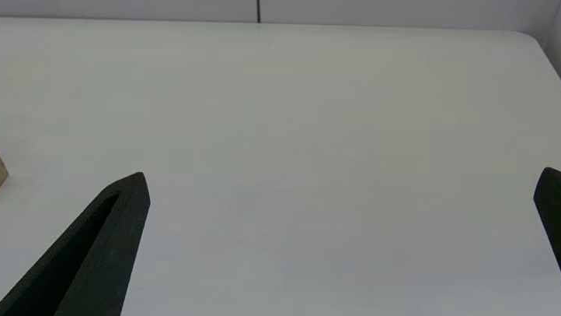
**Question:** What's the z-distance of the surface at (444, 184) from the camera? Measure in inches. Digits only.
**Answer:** 17.4

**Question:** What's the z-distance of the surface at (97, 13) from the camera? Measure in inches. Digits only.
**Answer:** 28.4

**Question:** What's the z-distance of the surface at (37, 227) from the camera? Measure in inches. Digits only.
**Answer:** 16.1

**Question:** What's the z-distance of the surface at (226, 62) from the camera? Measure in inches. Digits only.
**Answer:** 24.6

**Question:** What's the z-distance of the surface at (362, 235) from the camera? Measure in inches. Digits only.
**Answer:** 15.5

